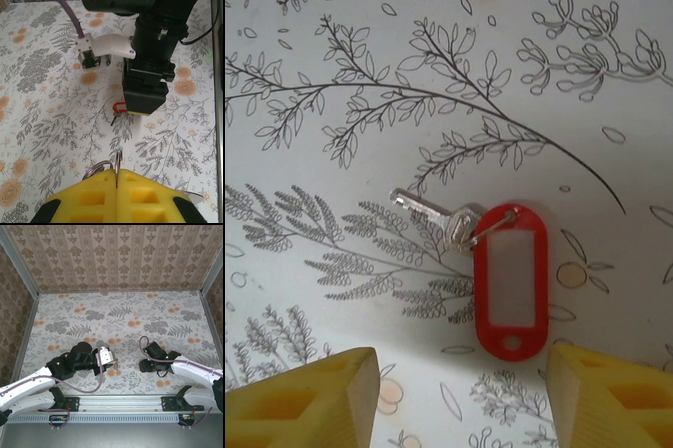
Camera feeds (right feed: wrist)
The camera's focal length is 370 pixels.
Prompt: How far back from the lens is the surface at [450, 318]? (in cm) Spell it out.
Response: Twelve centimetres.

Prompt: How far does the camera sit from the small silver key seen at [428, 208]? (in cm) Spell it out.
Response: Twelve centimetres.

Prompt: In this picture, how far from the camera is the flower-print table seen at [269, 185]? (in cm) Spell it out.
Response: Thirteen centimetres.

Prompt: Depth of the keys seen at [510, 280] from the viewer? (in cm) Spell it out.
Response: Eleven centimetres.

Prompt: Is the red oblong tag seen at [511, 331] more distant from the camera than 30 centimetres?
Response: No.

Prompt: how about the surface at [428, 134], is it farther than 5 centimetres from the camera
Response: Yes.

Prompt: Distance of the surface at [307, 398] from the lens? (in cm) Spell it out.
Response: Seven centimetres.

